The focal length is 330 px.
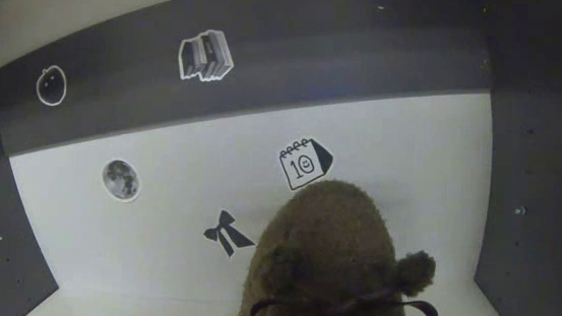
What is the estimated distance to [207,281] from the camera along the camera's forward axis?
0.936 feet

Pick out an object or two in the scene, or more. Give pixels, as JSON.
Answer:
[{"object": "brown furry shoe", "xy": [335, 288]}]

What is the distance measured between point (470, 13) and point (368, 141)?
159mm

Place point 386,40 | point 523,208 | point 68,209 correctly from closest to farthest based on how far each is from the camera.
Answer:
point 523,208, point 386,40, point 68,209

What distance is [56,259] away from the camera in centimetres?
29.9

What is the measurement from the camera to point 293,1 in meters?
0.228

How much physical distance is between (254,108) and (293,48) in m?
0.061

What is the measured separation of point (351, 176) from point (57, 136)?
279 mm

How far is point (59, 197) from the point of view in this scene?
10.98 inches

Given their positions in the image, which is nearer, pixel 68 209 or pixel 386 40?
pixel 386 40

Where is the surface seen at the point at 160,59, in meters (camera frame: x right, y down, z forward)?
(-0.098, -0.095, 0.246)

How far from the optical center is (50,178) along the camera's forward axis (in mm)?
275

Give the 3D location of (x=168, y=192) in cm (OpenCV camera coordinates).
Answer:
(-9.8, 3.3, 26.9)

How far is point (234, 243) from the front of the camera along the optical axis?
0.898ft

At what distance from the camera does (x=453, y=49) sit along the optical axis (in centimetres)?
22.4

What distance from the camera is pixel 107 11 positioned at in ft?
0.782

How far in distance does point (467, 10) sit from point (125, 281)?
0.445 meters

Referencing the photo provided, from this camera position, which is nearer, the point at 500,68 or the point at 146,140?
the point at 500,68
